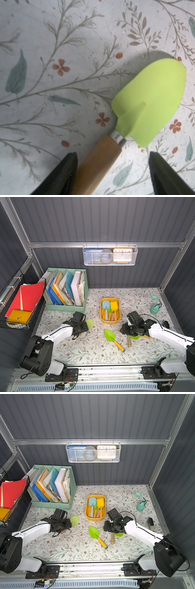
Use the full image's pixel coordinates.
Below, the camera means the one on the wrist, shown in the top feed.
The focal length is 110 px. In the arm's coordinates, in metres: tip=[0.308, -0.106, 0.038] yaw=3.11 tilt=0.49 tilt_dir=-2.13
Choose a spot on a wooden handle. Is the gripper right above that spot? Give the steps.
Wooden handle: pixel (98, 164)
Going straight down, the gripper lands at: (109, 155)
Offset right in the image ≈ -0.011 m
Offset up in the image ≈ -0.005 m
Image right, in the arm's axes = (cos(yaw), sin(yaw)) = (cos(3.11), sin(3.11)) = (-1.000, 0.032)
Image up, in the arm's axes = (-sin(yaw), cos(yaw)) = (-0.032, -1.000)
Move = offset right × image right + offset up × image up = -0.011 × (-1.000, 0.032) + (-0.005) × (-0.032, -1.000) = (0.011, 0.005) m
New position = tip + move = (0.308, -0.106) + (0.011, 0.005) = (0.319, -0.101) m
Length of the move = √(0.011² + 0.005²) = 0.012 m
Lined up (within 0.02 m)? 0.012 < 0.02, so yes
